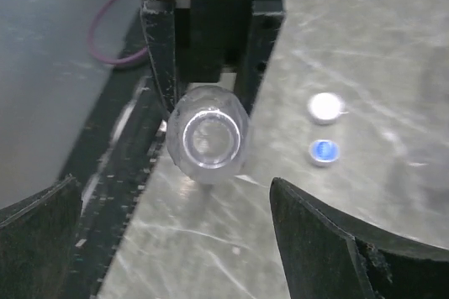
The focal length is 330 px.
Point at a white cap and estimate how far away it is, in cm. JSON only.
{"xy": [326, 106], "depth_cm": 41.6}
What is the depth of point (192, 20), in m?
0.23
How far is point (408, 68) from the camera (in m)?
0.43
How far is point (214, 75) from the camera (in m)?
0.28
